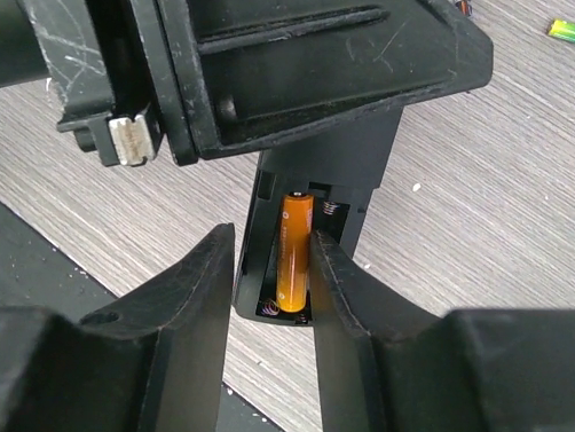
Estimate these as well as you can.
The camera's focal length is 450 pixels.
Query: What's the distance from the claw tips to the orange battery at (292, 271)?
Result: My estimate: 1.4 centimeters.
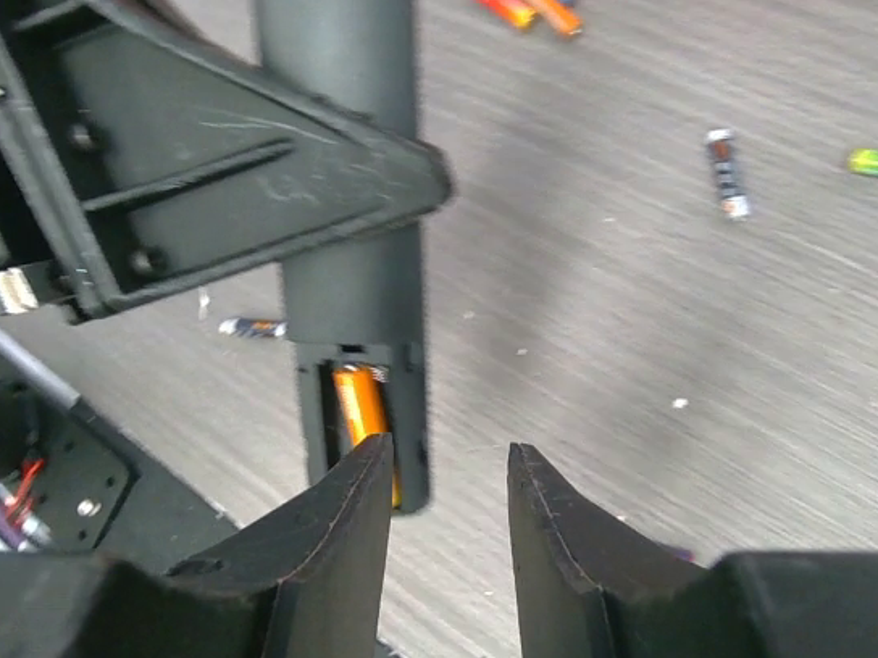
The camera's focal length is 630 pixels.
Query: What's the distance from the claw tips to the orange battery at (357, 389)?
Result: My estimate: 3.8 centimeters.
